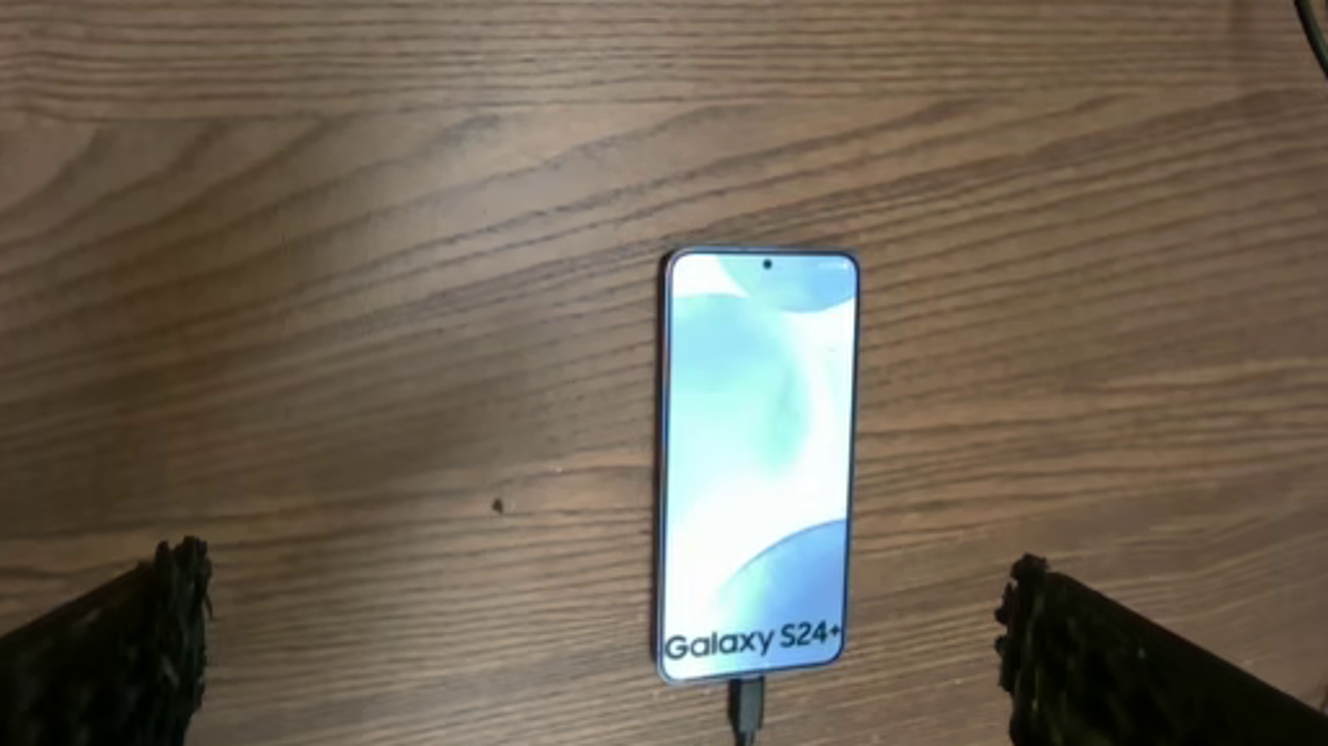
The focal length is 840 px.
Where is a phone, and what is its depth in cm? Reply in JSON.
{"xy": [757, 413], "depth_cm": 30.5}
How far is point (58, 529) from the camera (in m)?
0.26
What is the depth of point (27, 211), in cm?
24.8
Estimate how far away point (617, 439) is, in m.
0.30
